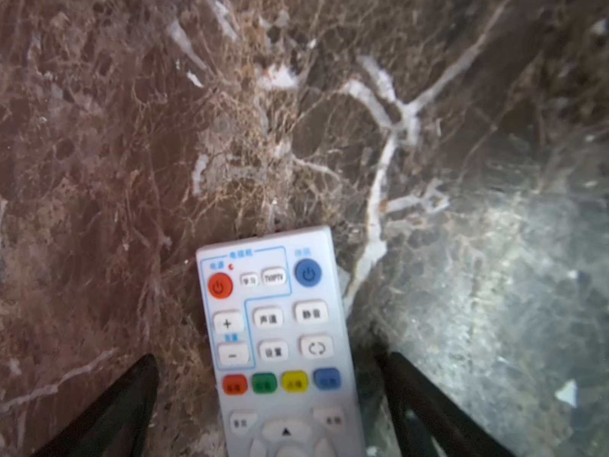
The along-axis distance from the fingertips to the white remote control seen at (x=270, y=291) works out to 0.008 meters.
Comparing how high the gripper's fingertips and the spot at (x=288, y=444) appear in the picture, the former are higher.
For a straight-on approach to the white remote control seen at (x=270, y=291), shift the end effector 0.001 meters to the right and 0.027 meters up.
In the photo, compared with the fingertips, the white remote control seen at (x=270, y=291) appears higher.
